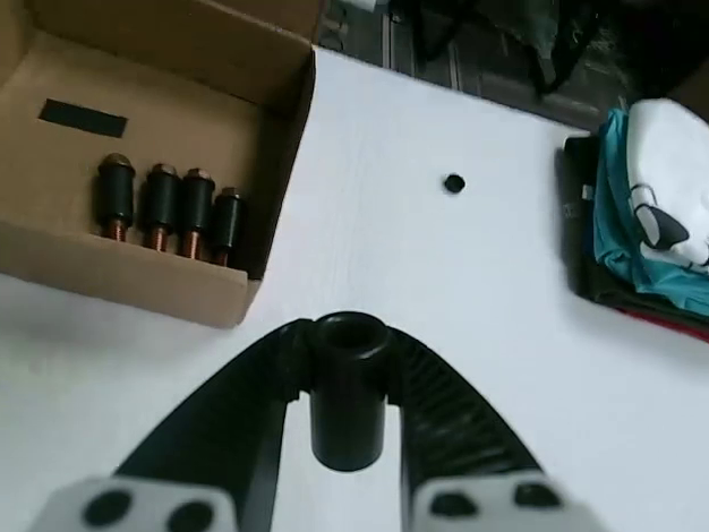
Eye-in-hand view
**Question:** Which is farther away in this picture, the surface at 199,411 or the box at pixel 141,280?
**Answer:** the box at pixel 141,280

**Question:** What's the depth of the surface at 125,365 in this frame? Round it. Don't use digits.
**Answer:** twenty-eight centimetres

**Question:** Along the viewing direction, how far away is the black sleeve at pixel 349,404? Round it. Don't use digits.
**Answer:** thirteen centimetres

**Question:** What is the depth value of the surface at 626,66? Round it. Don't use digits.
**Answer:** two hundred twenty-five centimetres

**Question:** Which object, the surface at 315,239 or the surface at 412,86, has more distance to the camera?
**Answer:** the surface at 412,86

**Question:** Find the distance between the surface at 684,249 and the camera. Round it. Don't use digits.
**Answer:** thirty-six centimetres

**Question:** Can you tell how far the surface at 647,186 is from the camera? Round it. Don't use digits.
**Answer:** thirty-eight centimetres

